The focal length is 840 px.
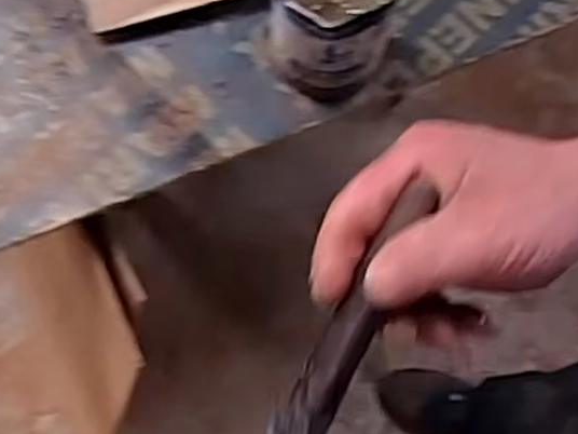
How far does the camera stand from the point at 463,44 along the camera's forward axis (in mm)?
640

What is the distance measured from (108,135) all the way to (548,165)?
36.4 centimetres

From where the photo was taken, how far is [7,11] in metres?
0.627

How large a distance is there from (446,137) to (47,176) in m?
0.355

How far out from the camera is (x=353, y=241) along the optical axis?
0.322 m

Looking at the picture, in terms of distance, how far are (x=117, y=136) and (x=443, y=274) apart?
36.2cm

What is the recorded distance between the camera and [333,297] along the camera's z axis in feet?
1.066

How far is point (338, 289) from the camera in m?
0.324

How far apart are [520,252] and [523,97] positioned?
118.1 cm

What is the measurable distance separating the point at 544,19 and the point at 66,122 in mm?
369

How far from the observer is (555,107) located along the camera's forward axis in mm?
1448

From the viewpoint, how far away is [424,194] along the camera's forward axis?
0.318 m

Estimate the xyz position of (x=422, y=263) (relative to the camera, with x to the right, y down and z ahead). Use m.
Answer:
(0.047, 0.017, 0.303)

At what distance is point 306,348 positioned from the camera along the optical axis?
4.229 ft

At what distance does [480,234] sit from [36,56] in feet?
1.394

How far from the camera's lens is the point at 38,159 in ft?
1.966

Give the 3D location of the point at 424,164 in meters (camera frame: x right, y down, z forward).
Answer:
(0.051, -0.020, 0.323)

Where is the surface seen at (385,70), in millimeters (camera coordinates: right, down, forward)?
(71, -109, 627)
